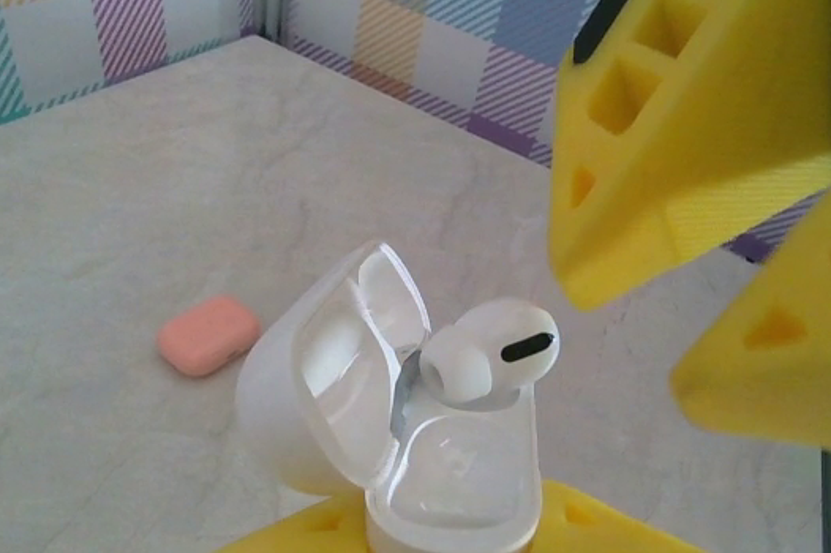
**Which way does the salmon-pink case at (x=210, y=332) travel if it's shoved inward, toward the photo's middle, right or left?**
right

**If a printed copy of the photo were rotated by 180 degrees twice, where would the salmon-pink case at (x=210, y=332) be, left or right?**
left

